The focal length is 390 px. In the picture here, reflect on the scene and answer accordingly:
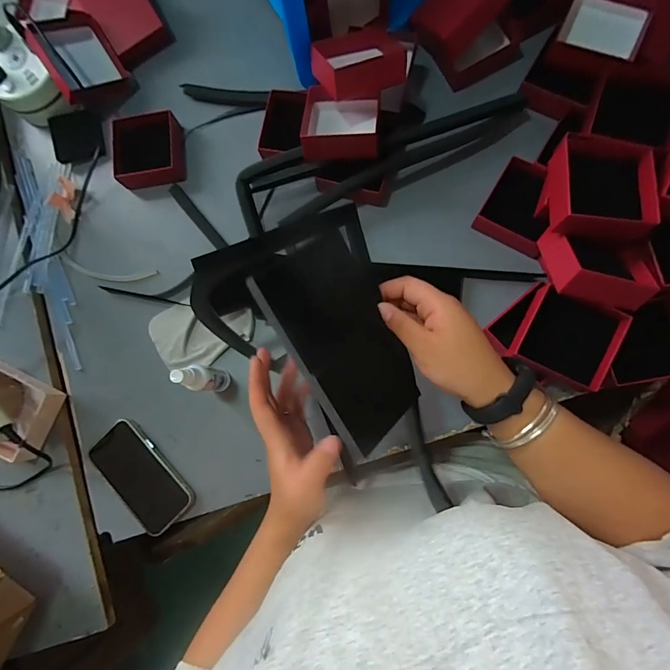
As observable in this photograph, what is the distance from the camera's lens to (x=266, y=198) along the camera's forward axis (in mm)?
547

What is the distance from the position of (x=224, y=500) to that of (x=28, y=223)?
509 millimetres

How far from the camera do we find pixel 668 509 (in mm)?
295

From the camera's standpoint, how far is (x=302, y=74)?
1.659 ft

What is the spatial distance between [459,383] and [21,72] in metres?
0.719

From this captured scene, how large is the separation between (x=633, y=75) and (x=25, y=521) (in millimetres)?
928

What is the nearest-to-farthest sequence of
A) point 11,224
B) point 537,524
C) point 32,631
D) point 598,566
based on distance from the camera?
1. point 598,566
2. point 537,524
3. point 32,631
4. point 11,224

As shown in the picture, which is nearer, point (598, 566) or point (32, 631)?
point (598, 566)

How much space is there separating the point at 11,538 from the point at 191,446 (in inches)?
11.43

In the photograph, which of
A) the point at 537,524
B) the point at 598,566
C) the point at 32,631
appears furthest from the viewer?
the point at 32,631

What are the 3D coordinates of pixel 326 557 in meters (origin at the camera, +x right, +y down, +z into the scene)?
(-0.006, 0.157, 0.265)

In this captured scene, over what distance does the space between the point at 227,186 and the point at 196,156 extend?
0.067m

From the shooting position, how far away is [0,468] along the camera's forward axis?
50.0 centimetres

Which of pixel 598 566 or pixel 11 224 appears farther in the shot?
pixel 11 224

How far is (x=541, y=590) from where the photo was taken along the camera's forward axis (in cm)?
20.9

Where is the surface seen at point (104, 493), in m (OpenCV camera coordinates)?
(-0.310, 0.213, 0.498)

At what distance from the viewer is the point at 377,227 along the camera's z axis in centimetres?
52.0

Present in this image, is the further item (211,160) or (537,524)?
(211,160)

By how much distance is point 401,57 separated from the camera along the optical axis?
1.479 ft

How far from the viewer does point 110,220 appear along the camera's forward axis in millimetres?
568

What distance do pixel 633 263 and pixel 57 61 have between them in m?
0.734

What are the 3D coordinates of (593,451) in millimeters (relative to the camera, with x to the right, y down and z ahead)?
(203, 92, 308)

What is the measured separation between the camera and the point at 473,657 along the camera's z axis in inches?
7.81
